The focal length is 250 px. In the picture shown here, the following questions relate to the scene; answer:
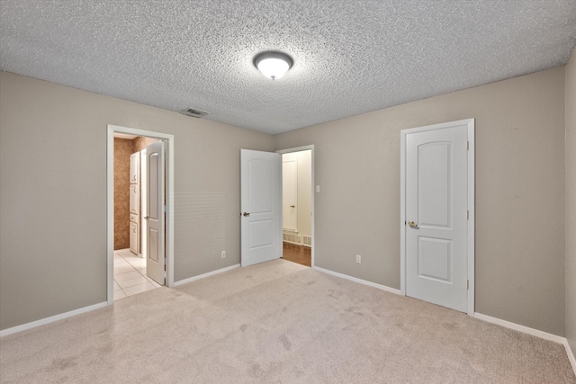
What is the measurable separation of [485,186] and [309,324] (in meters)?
2.27

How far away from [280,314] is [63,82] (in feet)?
10.7

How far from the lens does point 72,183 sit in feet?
8.57

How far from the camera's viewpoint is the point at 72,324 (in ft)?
8.00

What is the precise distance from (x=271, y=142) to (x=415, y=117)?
263 cm

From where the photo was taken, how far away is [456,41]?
71.5 inches

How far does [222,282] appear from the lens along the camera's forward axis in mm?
3512

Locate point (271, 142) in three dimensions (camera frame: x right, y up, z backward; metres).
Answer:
(-0.33, 0.97, -4.85)

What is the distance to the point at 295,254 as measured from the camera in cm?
518

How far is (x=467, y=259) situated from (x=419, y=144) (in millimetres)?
1374

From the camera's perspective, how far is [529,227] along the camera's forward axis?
90.2 inches

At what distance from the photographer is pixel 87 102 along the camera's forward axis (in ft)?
8.84

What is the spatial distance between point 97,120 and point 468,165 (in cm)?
408

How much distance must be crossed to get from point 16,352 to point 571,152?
186 inches

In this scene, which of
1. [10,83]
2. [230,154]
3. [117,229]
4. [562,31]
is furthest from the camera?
[117,229]

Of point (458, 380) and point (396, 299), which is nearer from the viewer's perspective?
point (458, 380)

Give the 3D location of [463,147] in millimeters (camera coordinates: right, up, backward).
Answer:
(1880, 474, -2648)

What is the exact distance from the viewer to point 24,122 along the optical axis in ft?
7.67

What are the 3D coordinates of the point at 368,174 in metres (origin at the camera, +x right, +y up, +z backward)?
(1.13, 0.24, -3.45)

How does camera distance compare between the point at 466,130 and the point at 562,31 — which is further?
the point at 466,130

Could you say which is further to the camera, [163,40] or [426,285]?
[426,285]

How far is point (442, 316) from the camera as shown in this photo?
260 centimetres

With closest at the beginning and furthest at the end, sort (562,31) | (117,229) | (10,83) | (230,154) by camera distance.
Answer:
(562,31), (10,83), (230,154), (117,229)
